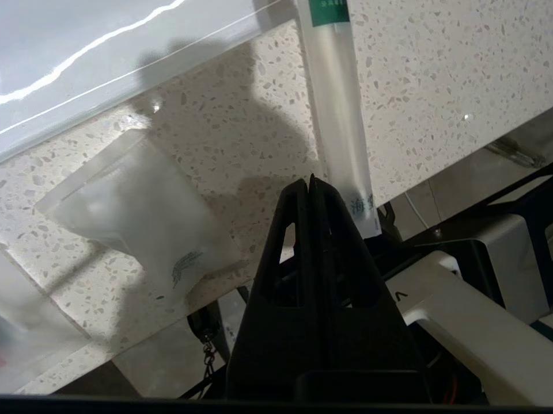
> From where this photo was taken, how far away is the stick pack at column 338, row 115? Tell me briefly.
The stick pack at column 338, row 115 has a depth from the camera of 8.5 in.
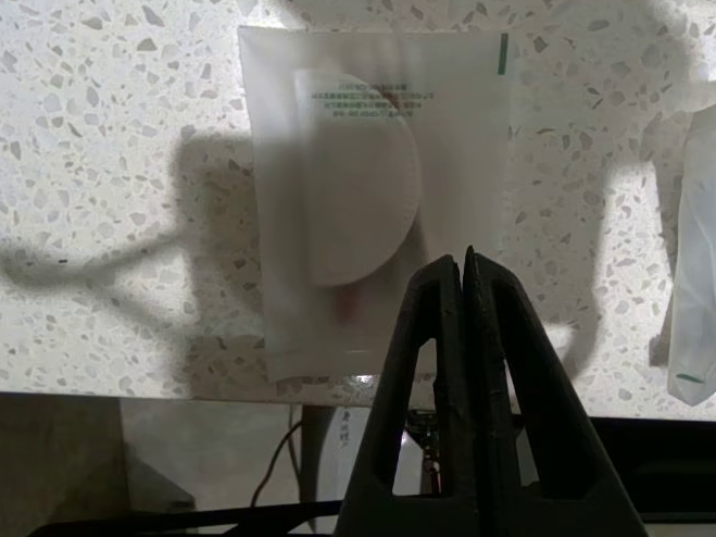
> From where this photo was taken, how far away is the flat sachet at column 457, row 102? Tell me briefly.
The flat sachet at column 457, row 102 has a depth from the camera of 7.0 in.
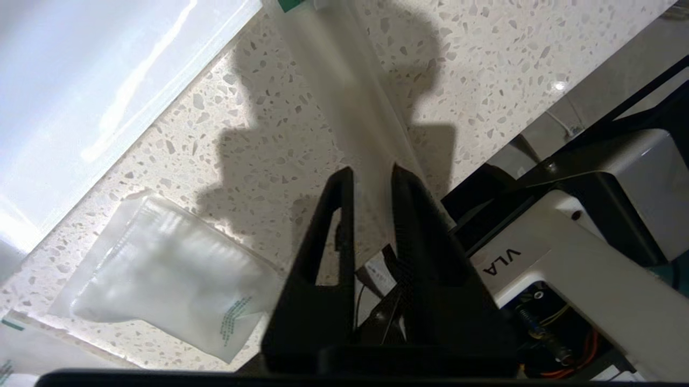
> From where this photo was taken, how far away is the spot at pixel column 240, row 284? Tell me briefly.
The spot at pixel column 240, row 284 has a depth from the camera of 7.0 in.
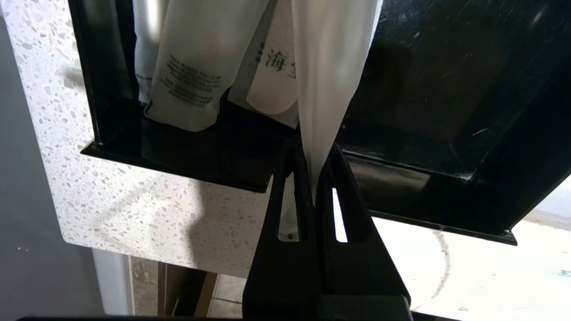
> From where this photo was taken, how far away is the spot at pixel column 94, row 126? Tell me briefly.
The spot at pixel column 94, row 126 has a depth from the camera of 5.3 in.
